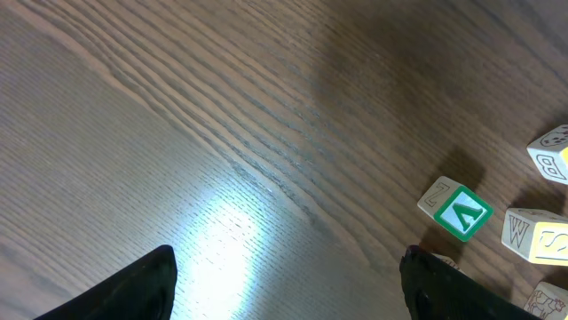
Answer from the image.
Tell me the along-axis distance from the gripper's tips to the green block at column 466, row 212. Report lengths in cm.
It's 8.9 centimeters.

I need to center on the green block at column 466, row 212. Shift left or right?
Looks like right.

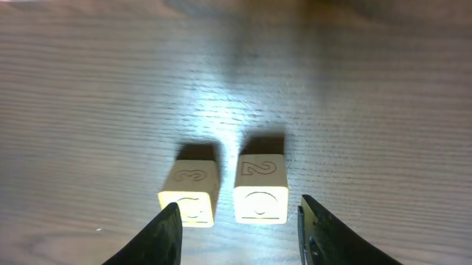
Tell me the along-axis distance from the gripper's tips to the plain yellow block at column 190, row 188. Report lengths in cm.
It's 4.0 centimeters.

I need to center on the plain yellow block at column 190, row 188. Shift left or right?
Looks like left.

